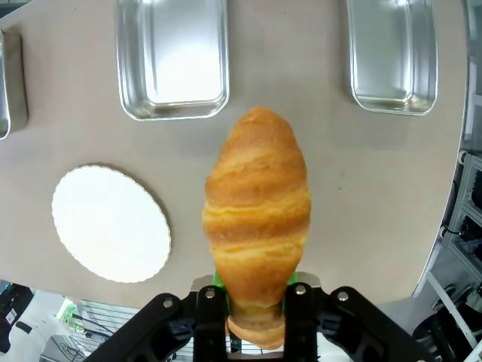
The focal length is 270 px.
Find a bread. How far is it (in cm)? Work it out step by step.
Location: (257, 210)
Edge pixels: (203, 222), (306, 232)
Size in the image = √((306 - 203)² + (232 - 222)²) = 103 px
Actual size ≈ 4.8 cm
Depth = focal length · actual size / size in the image = 270 · 4.8 / 103 = 12.6 cm
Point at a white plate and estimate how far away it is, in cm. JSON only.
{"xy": [111, 224], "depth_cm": 40.8}
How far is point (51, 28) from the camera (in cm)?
28.8
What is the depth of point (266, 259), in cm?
11.4
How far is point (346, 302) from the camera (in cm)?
9.9
